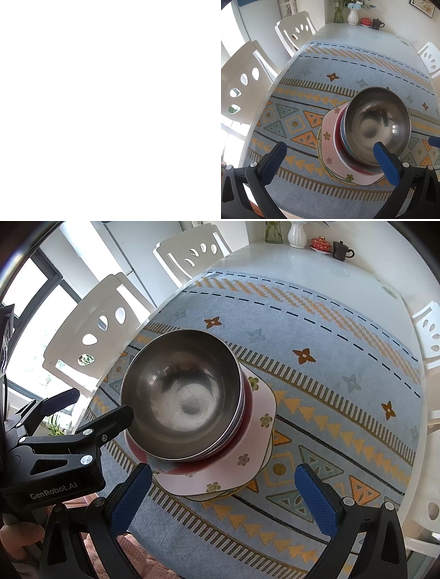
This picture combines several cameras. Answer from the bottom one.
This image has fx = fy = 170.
[INFO] farther item, the spot at (316, 396) vs the pink plate near (258, 441): The spot at (316, 396).
[INFO] the spot at (217, 456) vs the spot at (222, 479) closest: The spot at (217, 456).
[INFO] the spot at (142, 542) camera distance: 7 in.
[INFO] distance from camera to the spot at (164, 307): 14 in.
